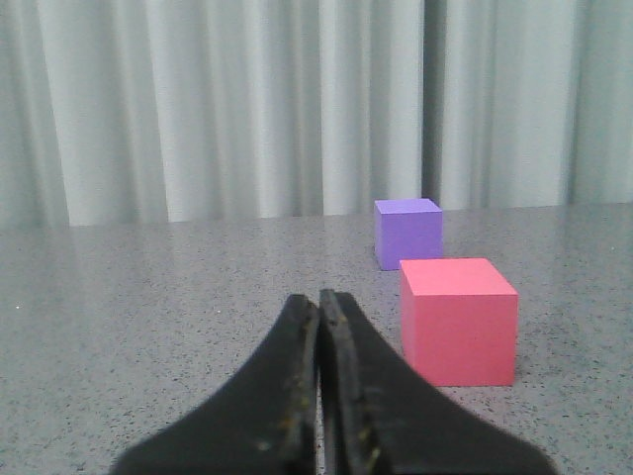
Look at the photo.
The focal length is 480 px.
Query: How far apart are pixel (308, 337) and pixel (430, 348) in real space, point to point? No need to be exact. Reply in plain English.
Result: The estimated distance from pixel (430, 348) to pixel (308, 337) is 217 millimeters.
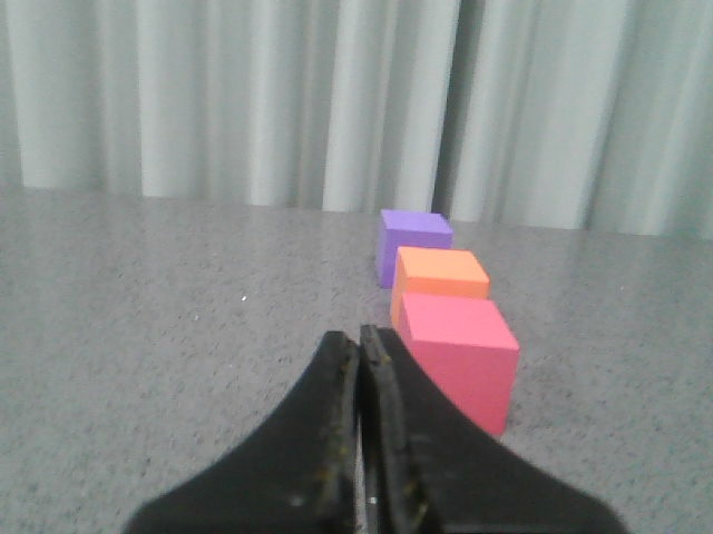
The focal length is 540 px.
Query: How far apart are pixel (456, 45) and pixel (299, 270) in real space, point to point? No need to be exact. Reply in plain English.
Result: The estimated distance from pixel (299, 270) to pixel (456, 45) is 372 millimeters.
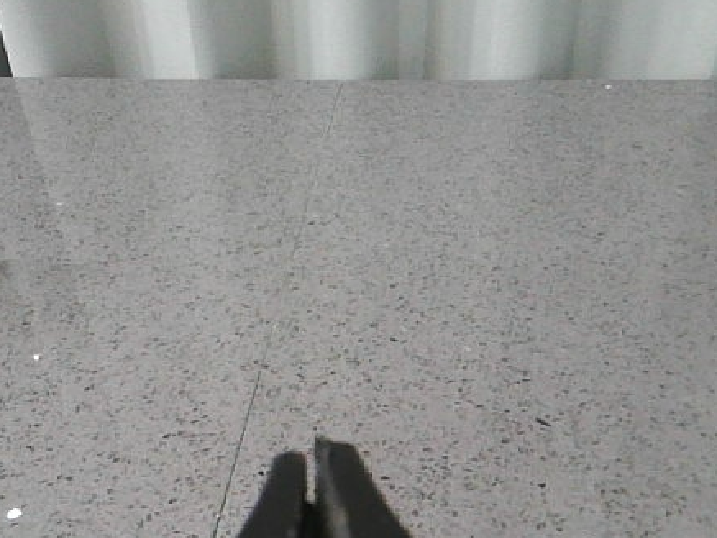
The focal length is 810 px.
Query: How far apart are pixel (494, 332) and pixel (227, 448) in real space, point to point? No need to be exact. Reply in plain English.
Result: The estimated distance from pixel (227, 448) to pixel (494, 332) is 140 millimeters.
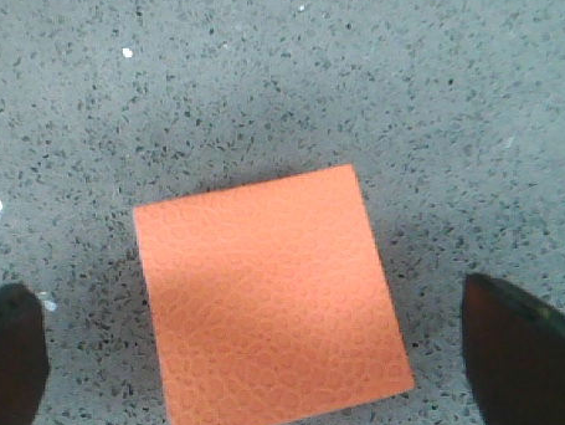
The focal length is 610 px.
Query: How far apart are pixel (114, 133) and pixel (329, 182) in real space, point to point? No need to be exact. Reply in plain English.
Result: The estimated distance from pixel (329, 182) to pixel (114, 133) is 97 millimeters.
